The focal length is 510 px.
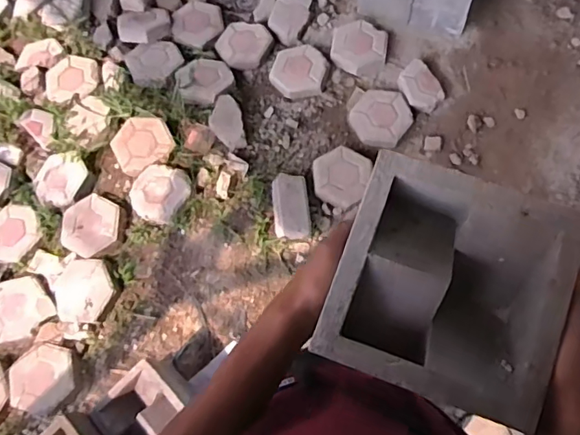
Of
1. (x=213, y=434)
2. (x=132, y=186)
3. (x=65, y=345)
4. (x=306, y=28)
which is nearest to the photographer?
(x=213, y=434)

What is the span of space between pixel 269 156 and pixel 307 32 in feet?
1.822

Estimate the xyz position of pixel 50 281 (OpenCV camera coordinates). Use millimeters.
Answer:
(-761, 203, 1624)

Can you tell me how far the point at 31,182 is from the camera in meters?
1.797

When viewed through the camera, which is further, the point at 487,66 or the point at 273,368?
the point at 487,66

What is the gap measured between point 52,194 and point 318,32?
3.721 feet

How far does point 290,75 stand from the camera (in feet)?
6.079

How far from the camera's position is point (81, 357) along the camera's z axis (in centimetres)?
155.5

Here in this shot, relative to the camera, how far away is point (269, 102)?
73.04 inches

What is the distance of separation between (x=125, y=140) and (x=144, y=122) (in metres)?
0.094

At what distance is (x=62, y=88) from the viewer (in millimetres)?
1895

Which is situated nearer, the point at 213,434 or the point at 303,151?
the point at 213,434

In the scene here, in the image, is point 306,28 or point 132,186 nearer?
point 132,186

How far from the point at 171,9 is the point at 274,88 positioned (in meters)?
0.555

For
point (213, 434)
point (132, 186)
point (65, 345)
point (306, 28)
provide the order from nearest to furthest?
point (213, 434)
point (65, 345)
point (132, 186)
point (306, 28)

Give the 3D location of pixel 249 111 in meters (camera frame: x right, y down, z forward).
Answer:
(-0.145, -0.382, 1.838)

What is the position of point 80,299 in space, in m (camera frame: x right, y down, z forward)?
(-0.651, 0.255, 1.588)

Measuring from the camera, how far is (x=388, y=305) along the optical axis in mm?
469

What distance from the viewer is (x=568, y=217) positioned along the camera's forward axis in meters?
0.443

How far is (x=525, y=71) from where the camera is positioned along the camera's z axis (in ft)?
6.032

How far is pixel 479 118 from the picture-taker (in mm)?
1813

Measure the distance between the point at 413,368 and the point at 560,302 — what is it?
139 mm

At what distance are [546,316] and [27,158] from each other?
1.842m
